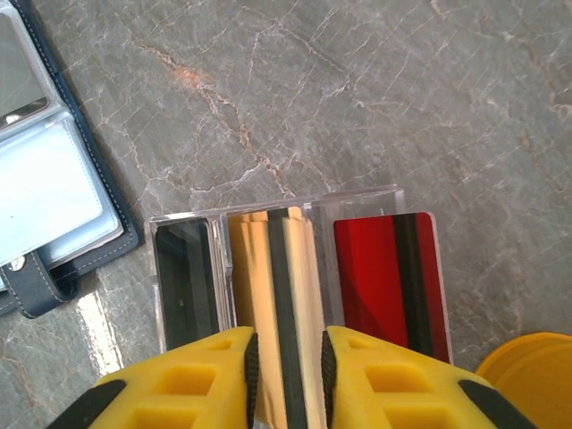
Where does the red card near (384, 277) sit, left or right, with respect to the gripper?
Right.

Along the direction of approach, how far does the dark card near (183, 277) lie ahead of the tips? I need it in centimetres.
4.6 centimetres along the approach axis.

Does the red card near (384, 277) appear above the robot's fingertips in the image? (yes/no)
Yes.

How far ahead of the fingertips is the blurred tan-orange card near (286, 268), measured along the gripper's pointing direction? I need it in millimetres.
40 millimetres along the approach axis.

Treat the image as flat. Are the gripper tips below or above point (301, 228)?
In the image, the gripper tips are below point (301, 228).

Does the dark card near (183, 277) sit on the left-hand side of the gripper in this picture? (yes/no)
Yes.

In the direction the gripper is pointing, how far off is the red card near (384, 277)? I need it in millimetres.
Around 37 millimetres to go.

